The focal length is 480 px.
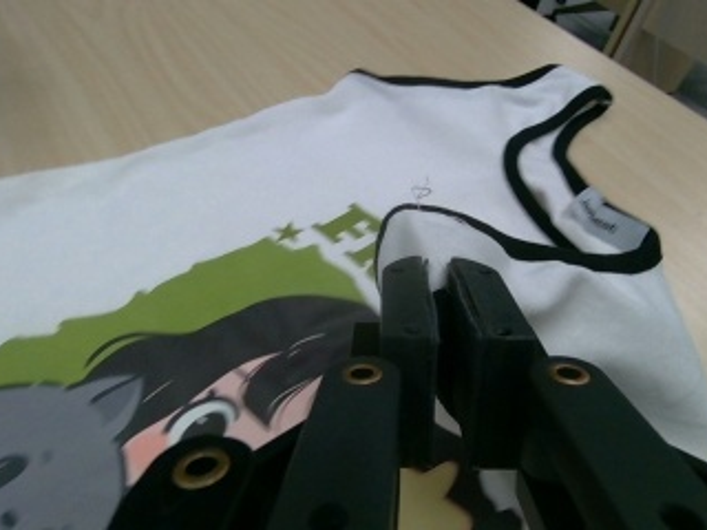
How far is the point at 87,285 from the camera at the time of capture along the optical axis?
0.565 ft

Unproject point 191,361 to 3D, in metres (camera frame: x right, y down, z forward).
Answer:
(-0.051, 0.030, 0.155)

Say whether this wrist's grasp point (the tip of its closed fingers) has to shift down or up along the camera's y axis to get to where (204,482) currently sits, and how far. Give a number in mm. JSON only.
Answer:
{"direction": "down", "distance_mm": 19}

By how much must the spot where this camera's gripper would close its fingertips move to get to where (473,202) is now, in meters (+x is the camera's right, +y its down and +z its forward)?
(0.039, -0.036, 0.109)

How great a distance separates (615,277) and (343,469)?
0.182 meters

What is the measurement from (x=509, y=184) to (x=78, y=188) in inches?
7.44

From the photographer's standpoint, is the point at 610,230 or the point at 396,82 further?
the point at 396,82

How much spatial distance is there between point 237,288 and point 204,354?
2.9 centimetres

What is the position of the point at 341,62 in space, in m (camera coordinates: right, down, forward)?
(-0.007, -0.119, 0.283)

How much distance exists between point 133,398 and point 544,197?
193 millimetres

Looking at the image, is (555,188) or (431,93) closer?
(555,188)

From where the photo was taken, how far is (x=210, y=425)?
0.440ft

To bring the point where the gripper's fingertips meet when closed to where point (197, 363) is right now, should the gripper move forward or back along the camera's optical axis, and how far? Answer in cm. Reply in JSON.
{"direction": "forward", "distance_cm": 4.3}

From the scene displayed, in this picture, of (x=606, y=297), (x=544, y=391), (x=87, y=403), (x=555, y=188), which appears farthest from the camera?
(x=555, y=188)

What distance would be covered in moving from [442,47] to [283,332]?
23.5cm

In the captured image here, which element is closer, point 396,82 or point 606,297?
point 606,297

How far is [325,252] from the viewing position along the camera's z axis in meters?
0.192

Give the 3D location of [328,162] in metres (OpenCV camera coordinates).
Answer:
(-0.011, -0.048, 0.225)

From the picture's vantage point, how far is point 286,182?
0.214m

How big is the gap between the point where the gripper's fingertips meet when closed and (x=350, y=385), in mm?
47

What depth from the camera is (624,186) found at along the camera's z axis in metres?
0.248

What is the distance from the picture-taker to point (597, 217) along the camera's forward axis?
0.732 ft

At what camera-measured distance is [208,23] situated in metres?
0.290

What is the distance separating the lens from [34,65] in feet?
0.809

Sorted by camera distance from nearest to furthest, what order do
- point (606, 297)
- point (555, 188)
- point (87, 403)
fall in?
point (87, 403)
point (606, 297)
point (555, 188)

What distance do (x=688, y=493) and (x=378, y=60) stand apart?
0.285m

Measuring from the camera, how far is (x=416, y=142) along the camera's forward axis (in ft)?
0.789
